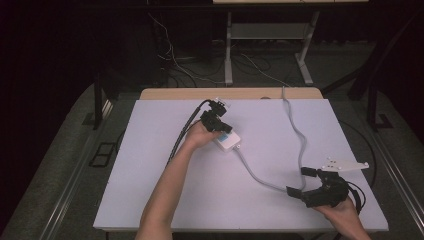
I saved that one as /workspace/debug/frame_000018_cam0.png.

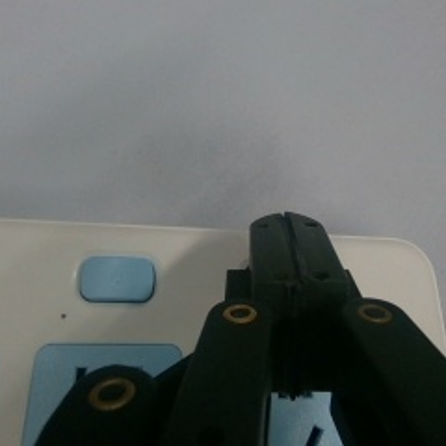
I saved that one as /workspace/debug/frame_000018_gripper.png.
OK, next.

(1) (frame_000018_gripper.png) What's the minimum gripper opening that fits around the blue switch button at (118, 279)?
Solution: 1.1 cm or so.
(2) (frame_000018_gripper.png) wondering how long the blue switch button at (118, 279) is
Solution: I make the blue switch button at (118, 279) about 1.9 cm.
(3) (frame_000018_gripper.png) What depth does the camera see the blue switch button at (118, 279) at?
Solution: It's 10.2 cm away.
